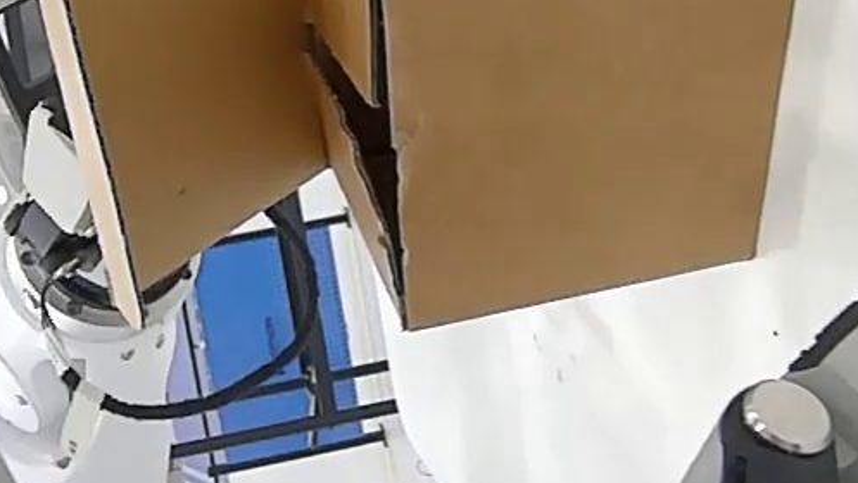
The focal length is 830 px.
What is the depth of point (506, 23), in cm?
14.3
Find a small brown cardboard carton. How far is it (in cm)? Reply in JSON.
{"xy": [525, 56], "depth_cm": 14.6}
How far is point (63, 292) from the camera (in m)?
0.30
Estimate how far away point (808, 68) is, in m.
0.15
